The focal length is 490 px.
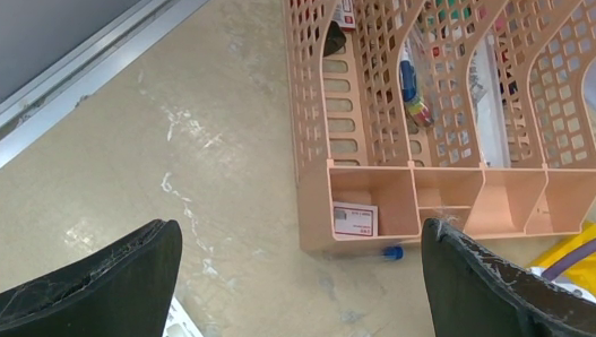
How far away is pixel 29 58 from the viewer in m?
0.451

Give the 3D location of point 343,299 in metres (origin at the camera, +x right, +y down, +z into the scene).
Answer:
(0.045, 0.128, 0.481)

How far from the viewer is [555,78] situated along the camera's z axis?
0.548 m

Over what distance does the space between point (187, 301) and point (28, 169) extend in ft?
0.587

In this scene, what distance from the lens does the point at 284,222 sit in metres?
0.484

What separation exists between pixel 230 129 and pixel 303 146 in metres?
0.077

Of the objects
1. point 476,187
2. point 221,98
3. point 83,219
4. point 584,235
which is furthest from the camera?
point 584,235

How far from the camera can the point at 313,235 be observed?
17.44 inches

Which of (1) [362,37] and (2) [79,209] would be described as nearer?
(2) [79,209]

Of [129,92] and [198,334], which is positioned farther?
[129,92]

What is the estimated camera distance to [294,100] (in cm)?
50.9

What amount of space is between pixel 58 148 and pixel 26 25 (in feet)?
0.353

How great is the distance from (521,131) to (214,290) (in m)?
0.402

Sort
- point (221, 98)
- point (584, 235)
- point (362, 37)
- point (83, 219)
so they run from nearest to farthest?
point (83, 219) → point (221, 98) → point (362, 37) → point (584, 235)

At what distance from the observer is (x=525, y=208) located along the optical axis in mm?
513

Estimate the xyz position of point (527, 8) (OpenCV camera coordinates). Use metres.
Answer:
(0.256, -0.178, 0.518)

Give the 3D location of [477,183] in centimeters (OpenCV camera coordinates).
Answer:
(17.6, 1.5, 46.5)

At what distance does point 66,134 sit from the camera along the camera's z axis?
44.8cm

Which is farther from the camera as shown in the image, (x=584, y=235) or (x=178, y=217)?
(x=584, y=235)

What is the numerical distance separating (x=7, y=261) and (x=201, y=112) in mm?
209

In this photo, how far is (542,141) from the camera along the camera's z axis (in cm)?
55.8

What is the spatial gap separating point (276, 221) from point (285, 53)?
0.607 ft

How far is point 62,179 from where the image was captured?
1.433ft
